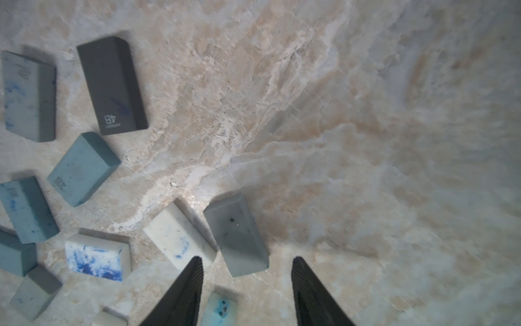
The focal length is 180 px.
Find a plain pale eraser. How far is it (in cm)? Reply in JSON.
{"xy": [171, 231], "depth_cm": 11.3}
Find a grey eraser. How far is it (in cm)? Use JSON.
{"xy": [228, 216], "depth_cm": 10.5}
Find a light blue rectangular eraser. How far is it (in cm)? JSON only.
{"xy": [89, 162], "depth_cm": 11.0}
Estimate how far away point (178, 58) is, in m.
0.098
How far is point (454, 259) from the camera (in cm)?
10.0
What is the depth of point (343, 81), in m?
0.089
